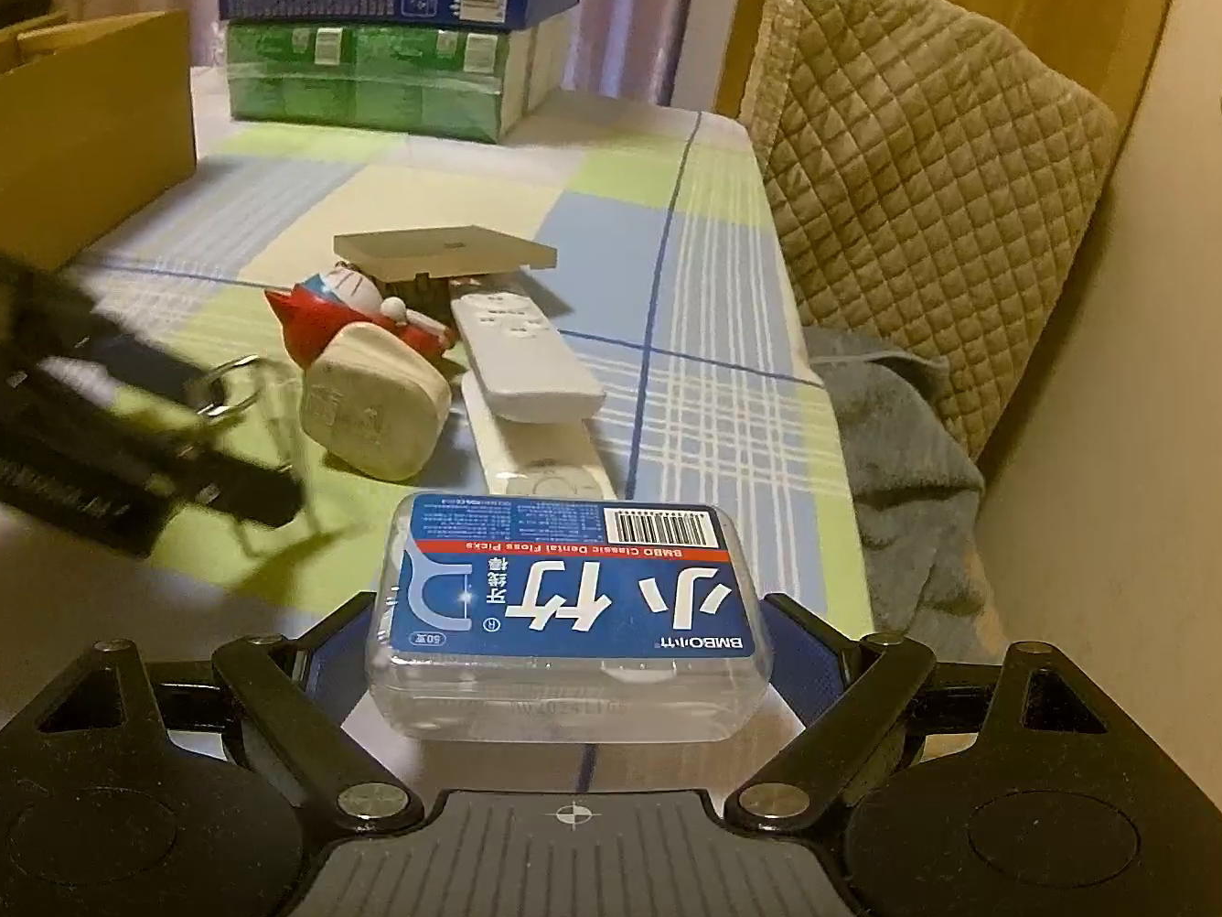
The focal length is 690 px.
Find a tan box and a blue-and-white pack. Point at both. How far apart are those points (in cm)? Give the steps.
Tan box: at (53, 130), depth ≈ 27.7 cm
Blue-and-white pack: at (526, 617), depth ≈ 12.2 cm
Offset across the image ≈ 35.7 cm
Depth offset = 27.7 - 12.2 = 15.5 cm
Total distance = sqrt(offset across the image^2 + depth offset^2) = sqrt(35.7^2 + 15.5^2) = 38.9 cm
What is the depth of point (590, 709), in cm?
11.7
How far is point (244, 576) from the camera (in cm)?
20.2
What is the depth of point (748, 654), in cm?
11.8
